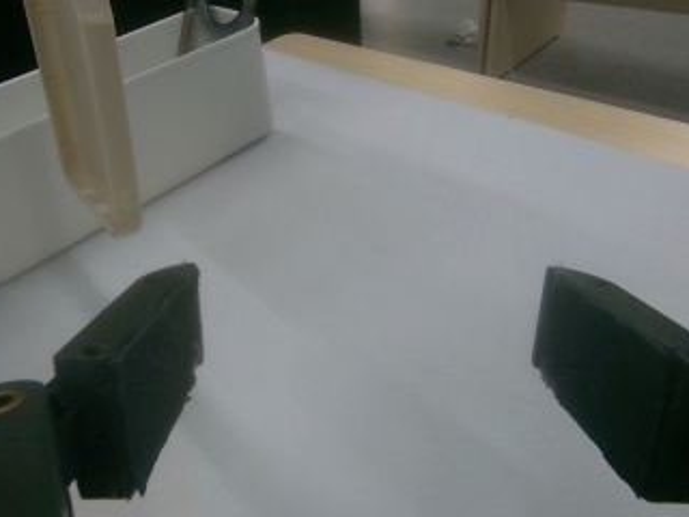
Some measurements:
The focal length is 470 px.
The camera's distance to the case at (203, 115) comes out to 36.2 cm.
The depth of the spot at (91, 35) is 14.2 cm.
The additional distance from the camera to the bin at (33, 184), beyond the spot at (470, 492), is 10.2 cm.
In the real scene, the case at (203, 115) and the spot at (444, 192) are separated by 19.5 cm, point to point.
